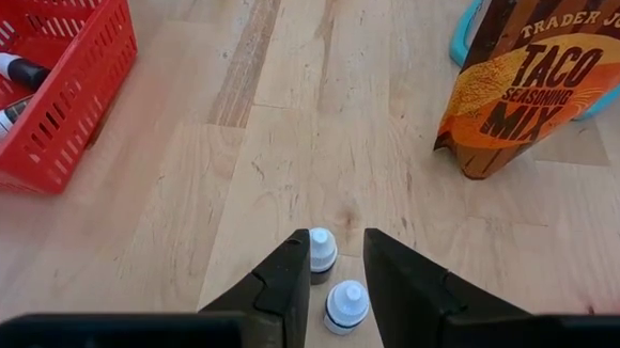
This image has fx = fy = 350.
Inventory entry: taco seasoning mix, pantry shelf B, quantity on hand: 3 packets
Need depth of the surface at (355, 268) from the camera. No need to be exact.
About 18 centimeters.

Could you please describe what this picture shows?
A black gripper is positioned around two small white-capped bottles on a wooden surface, with a red basket at the left and a packet of taco seasoning mix at the right.

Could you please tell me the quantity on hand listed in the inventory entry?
The quantity on hand listed is 3 packets.

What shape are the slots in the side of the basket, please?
Narrow and elongated

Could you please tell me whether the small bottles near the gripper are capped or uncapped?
They are capped.

